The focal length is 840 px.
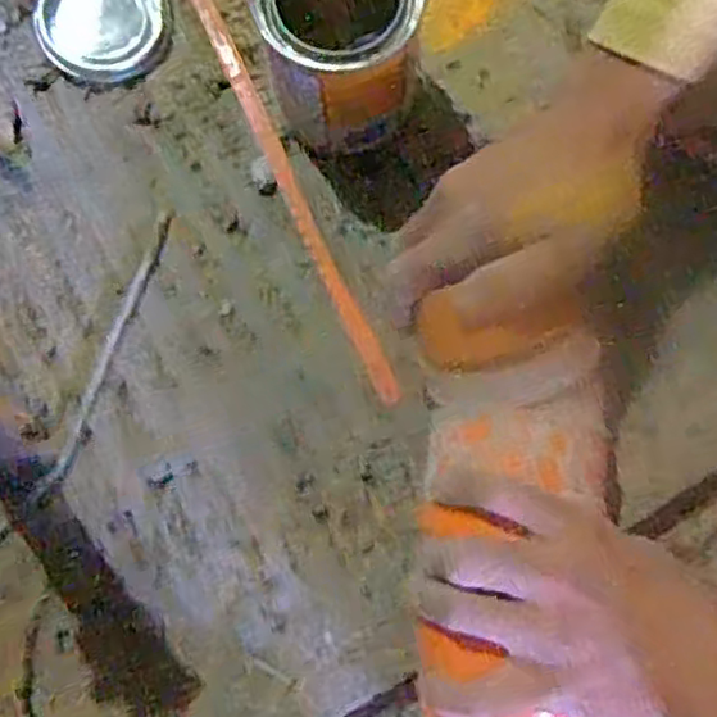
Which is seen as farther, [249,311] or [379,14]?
[249,311]

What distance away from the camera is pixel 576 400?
39.9 centimetres

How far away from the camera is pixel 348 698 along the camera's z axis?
45.5 cm

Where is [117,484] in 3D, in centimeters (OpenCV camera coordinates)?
(-13.5, 7.0, 46.8)

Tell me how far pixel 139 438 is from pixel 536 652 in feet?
0.794

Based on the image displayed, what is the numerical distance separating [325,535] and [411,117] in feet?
0.824

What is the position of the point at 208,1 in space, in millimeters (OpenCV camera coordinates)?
(-92, -218, 506)

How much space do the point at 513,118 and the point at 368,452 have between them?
8.42 inches

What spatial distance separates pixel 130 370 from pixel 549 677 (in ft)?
0.891

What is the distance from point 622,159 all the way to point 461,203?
0.096 m

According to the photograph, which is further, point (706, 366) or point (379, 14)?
point (706, 366)

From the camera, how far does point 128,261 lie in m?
0.484

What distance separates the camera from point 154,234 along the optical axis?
48.7 cm

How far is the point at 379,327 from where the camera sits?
0.480 m

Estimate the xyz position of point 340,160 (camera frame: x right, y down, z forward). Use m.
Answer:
(-0.011, -0.118, 0.498)

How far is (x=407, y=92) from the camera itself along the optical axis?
1.654 ft

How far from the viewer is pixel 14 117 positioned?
48.7cm

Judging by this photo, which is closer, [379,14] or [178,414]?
[379,14]

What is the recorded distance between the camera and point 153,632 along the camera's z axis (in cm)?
45.9

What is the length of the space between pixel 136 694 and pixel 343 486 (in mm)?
155

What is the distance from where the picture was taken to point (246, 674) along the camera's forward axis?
1.499 feet
